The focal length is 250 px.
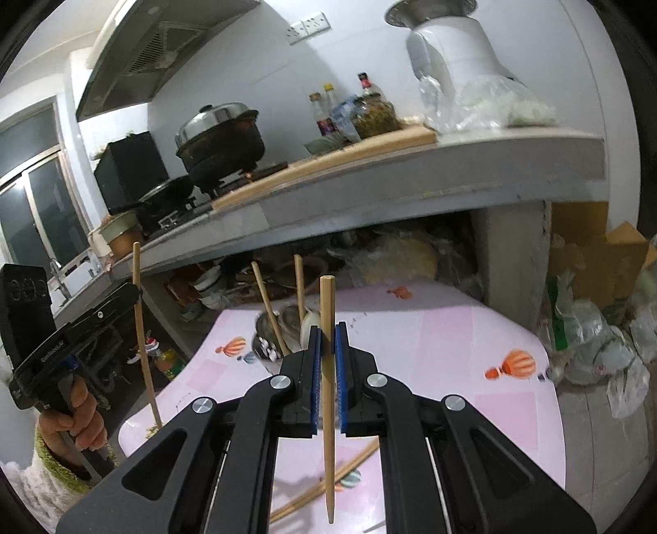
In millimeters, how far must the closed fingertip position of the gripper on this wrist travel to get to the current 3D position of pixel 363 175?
286

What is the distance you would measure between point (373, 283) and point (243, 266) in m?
0.76

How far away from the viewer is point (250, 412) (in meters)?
0.06

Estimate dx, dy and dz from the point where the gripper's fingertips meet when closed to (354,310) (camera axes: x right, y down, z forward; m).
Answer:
(0.062, 0.049, 0.412)

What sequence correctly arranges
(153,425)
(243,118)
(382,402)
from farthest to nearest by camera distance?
(243,118)
(153,425)
(382,402)

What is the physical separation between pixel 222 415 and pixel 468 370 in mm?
372

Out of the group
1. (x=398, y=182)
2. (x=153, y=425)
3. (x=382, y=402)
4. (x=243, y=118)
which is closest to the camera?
(x=382, y=402)

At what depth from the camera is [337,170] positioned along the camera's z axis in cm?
35.6

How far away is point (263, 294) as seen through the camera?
329 mm

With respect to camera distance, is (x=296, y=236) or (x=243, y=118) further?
(x=243, y=118)

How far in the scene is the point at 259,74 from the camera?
0.77 metres

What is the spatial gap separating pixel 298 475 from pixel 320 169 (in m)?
0.47

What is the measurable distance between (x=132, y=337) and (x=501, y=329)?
1.82 meters

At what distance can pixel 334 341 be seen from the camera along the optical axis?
0.12m

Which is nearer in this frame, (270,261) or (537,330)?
(537,330)

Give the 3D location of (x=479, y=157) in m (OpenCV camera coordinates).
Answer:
(0.209, -0.154, 0.269)

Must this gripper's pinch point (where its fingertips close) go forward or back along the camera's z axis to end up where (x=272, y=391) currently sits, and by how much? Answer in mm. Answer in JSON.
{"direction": "back", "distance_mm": 56}

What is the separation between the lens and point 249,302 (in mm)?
743

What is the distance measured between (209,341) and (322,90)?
0.92 metres

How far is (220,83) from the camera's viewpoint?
0.83m

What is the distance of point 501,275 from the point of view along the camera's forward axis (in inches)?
15.62

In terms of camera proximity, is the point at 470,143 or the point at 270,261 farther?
the point at 270,261

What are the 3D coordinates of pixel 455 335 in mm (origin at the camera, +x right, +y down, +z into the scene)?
(227, 111, 387)

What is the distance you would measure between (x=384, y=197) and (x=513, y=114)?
319 mm

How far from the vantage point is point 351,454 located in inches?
10.97

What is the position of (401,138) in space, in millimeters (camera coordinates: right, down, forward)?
(110, -192, 317)

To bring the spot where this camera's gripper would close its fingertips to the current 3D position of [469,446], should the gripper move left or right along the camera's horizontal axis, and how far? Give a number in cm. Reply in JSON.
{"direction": "right", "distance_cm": 3.8}
